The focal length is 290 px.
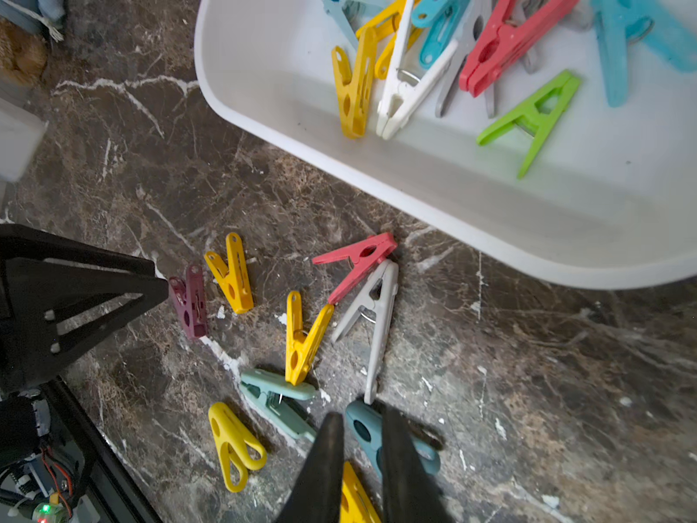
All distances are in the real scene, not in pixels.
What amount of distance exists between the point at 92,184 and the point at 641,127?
0.458 metres

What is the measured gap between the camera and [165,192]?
275 mm

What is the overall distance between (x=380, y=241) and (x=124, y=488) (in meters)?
0.339

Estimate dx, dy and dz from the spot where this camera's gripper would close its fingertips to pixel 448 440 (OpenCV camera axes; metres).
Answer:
(0.051, 0.044, 0.067)

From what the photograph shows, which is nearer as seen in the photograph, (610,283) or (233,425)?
(610,283)

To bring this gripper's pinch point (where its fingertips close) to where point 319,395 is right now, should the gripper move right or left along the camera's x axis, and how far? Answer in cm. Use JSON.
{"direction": "left", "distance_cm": 2.4}

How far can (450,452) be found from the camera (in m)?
0.162

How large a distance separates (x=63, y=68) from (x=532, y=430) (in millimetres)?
570

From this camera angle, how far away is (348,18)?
0.185 m

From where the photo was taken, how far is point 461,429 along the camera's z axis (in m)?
0.160

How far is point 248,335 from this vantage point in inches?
9.02

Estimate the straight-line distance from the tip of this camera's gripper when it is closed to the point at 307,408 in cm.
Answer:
12.2

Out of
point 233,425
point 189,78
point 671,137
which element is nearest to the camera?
point 671,137

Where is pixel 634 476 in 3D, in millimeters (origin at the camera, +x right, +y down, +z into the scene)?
(129, 90, 127)

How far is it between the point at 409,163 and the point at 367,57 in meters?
0.063

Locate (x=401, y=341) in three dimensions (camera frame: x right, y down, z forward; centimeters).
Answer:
(3.2, 4.5, 17.6)

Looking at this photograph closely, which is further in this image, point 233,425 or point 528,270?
point 233,425

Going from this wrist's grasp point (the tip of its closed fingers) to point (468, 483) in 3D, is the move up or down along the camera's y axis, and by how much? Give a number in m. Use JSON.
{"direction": "down", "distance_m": 0.062}

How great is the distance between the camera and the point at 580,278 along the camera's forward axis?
0.278ft

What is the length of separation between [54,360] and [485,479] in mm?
250

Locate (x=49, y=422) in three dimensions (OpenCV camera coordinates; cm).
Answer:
(-32.5, 16.4, 33.4)

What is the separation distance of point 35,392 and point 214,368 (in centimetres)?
26.6

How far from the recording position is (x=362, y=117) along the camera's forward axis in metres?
0.178

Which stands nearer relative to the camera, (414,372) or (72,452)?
(414,372)

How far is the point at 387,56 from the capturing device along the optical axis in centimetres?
17.0

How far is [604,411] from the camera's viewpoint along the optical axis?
0.432 feet

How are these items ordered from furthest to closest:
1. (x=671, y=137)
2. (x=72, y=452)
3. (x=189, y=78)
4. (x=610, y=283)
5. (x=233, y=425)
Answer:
(x=72, y=452) > (x=189, y=78) > (x=233, y=425) > (x=671, y=137) > (x=610, y=283)
